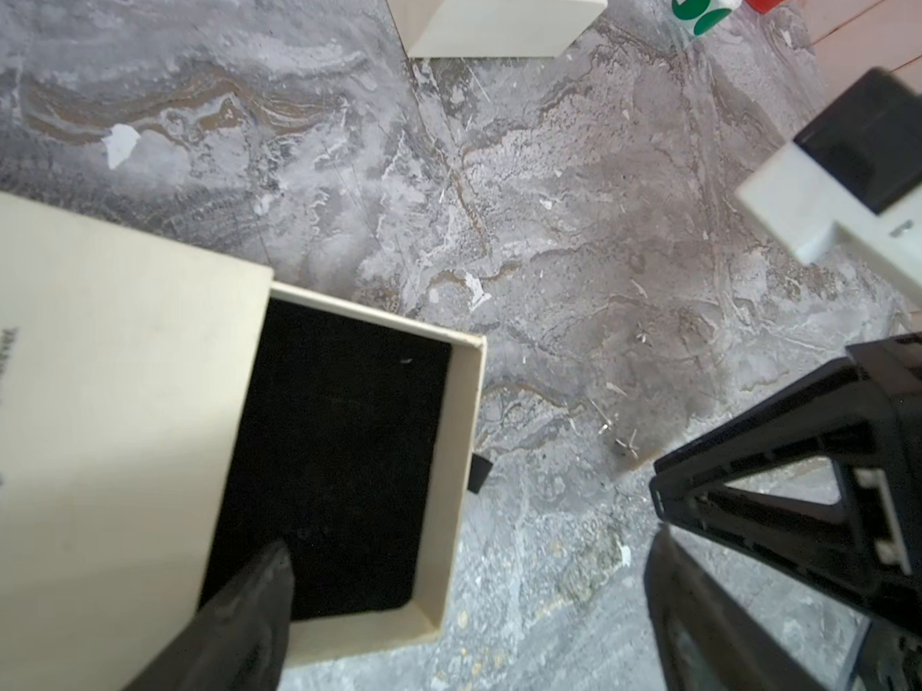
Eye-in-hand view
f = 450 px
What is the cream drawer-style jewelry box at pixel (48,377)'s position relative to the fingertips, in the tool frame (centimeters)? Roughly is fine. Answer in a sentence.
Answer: Go 7 centimetres left, 4 centimetres up and 0 centimetres back.
